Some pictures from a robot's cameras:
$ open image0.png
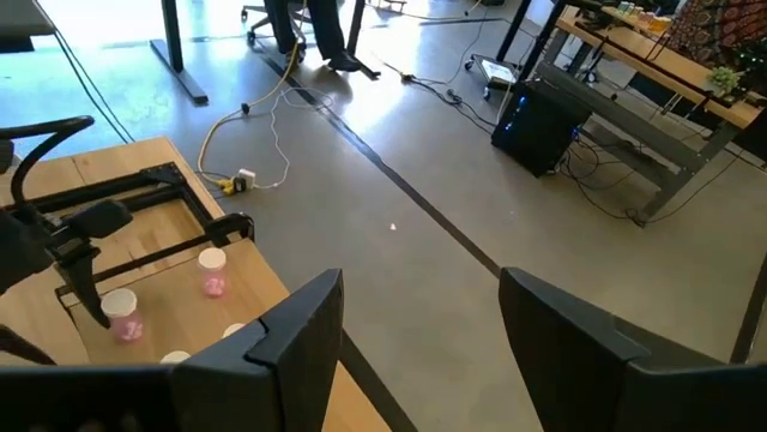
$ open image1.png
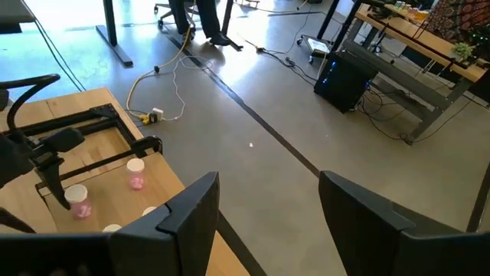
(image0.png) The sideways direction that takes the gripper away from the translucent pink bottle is right.
